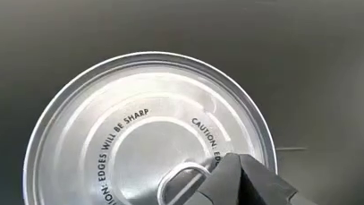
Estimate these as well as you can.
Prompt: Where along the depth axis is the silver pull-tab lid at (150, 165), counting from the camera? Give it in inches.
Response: 4.8 inches

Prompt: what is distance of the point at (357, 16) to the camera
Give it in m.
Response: 0.157 meters

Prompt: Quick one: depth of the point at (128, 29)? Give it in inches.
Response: 5.5 inches

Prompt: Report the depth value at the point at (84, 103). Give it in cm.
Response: 12.8 centimeters

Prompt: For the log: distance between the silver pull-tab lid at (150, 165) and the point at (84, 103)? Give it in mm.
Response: 39 millimeters

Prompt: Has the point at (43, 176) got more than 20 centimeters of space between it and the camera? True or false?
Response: false

